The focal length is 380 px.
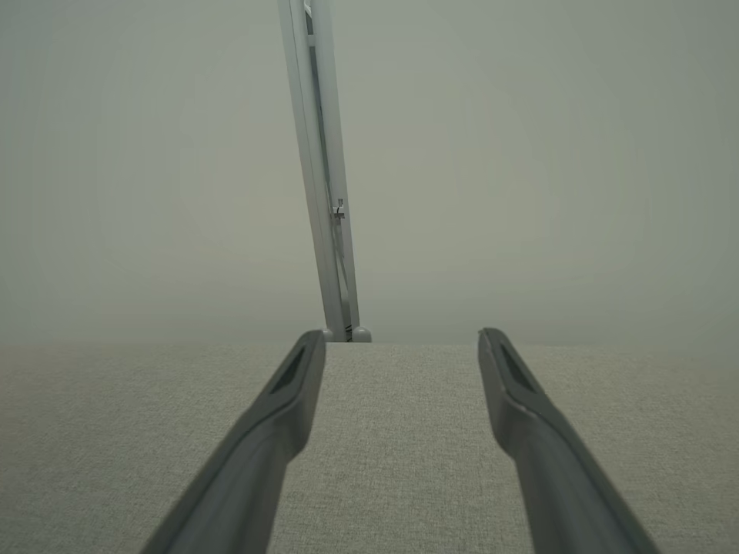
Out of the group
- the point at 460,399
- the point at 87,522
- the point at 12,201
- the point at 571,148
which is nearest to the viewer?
the point at 87,522

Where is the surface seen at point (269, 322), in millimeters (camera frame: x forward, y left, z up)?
(827, 214, -99)

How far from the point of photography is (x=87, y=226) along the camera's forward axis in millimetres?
829

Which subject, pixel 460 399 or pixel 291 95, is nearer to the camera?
pixel 460 399

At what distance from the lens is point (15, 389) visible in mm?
437

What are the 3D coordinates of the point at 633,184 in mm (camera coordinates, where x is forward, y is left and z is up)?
(588, -419, 149)

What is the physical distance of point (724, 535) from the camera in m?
0.207

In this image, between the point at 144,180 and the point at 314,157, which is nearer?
the point at 314,157

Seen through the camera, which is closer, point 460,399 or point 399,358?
point 460,399

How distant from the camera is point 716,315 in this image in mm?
619

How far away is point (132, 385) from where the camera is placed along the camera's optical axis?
0.426 meters

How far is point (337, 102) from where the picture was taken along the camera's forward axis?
655 millimetres

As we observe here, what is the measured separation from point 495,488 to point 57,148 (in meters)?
0.953

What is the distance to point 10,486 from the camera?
0.961 ft

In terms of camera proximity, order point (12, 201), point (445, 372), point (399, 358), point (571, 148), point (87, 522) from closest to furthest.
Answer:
point (87, 522) < point (445, 372) < point (399, 358) < point (571, 148) < point (12, 201)

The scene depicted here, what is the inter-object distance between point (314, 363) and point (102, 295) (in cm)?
98.7

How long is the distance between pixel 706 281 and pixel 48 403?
0.943 metres

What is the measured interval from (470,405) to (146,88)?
745mm

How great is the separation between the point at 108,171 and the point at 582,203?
868 millimetres

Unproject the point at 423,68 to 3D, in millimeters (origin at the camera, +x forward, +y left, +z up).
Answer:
(608, -82, 320)

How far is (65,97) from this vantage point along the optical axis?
73.8 centimetres

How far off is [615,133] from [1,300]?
4.473 ft

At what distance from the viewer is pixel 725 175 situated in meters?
0.550
